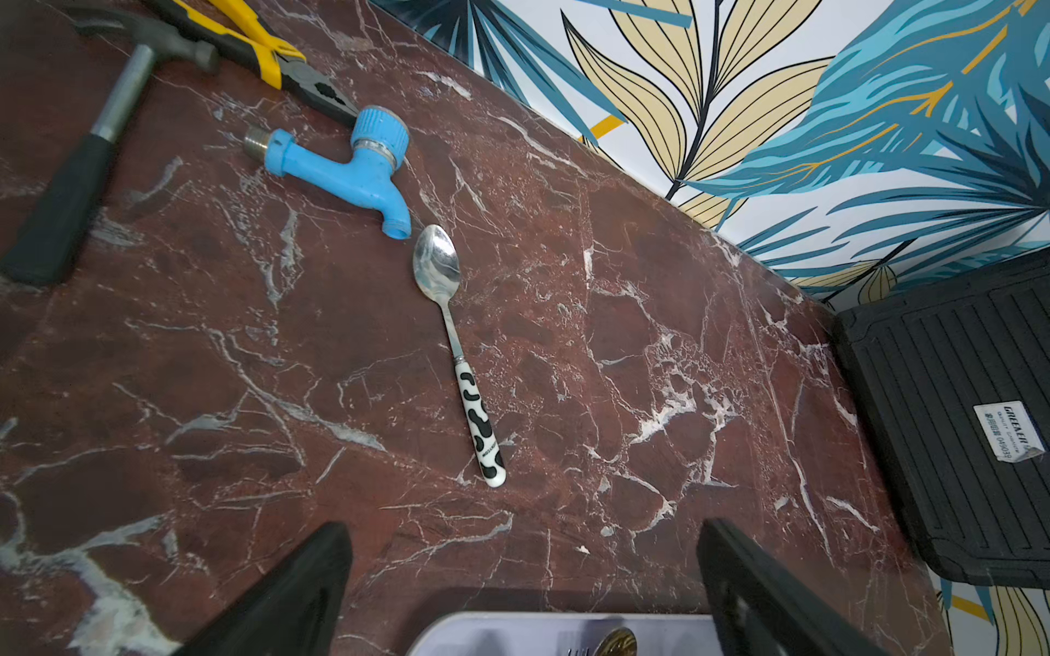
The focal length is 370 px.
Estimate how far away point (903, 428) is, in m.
0.54
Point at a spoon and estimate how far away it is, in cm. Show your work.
Position in the image: (435, 261)
Endpoints: (427, 226), (483, 478)
Span in pixels = √((483 − 427)² + (478 − 226)²) = 258 px
Physical span ≈ 17.4 cm
Distance = focal length × physical span / span in pixels = 370 × 17.4 / 258 = 25.0 cm
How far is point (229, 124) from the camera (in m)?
0.25
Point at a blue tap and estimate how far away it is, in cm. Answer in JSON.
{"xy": [355, 181], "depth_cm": 25.6}
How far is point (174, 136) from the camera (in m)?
0.23
